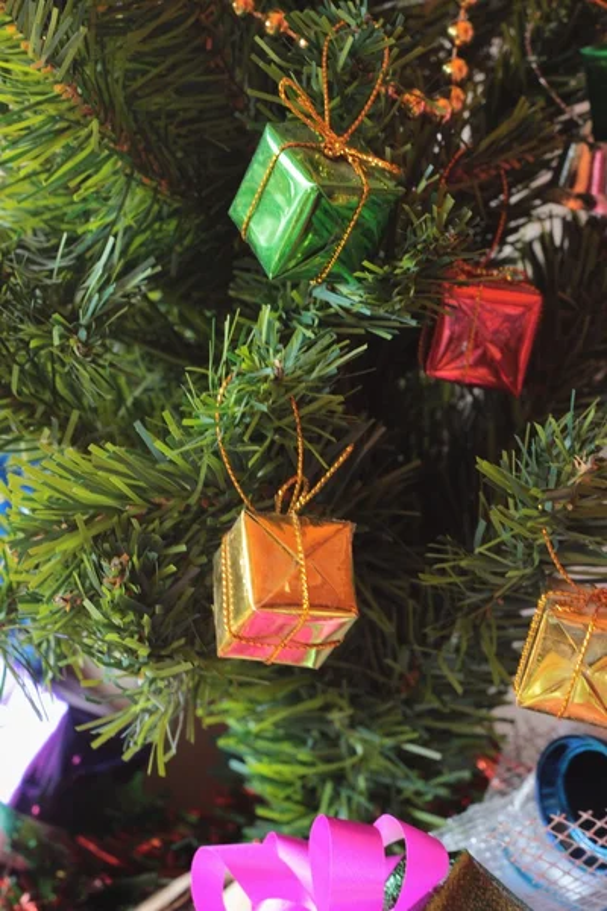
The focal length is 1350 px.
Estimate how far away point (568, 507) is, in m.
0.280
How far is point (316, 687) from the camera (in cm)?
35.1
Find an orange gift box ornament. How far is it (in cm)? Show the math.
Location: (284, 574)
Edge pixels: (281, 662), (293, 401)
Apparent size = sqrt((293 - 281)^2 + (662 - 401)^2) = 261 px
Actual size ≈ 5.5 cm
Distance from the camera = focal length * actual size / apparent size = 1350 * 5.5 / 261 = 28.4 cm
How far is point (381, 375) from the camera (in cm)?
35.5
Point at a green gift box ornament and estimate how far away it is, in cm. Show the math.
Location: (314, 190)
Edge pixels: (302, 278), (339, 23)
Apparent size = sqrt((339 - 302)^2 + (278 - 23)^2) = 258 px
Actual size ≈ 5.4 cm
Distance from the camera = focal length * actual size / apparent size = 1350 * 5.4 / 258 = 28.3 cm
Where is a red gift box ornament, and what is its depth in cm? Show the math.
Location: (486, 331)
Edge pixels: (457, 381), (515, 280)
Apparent size = sqrt((515 - 457)^2 + (381 - 280)^2) = 116 px
Actual size ≈ 2.7 cm
Distance from the camera = focal length * actual size / apparent size = 1350 * 2.7 / 116 = 31.4 cm
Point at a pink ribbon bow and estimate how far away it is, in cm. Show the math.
Location: (322, 870)
Edge pixels: (191, 879), (446, 858)
Apparent size = sqrt((446 - 191)^2 + (879 - 858)^2) = 256 px
Actual size ≈ 5.6 cm
Distance from the camera = focal length * actual size / apparent size = 1350 * 5.6 / 256 = 29.5 cm
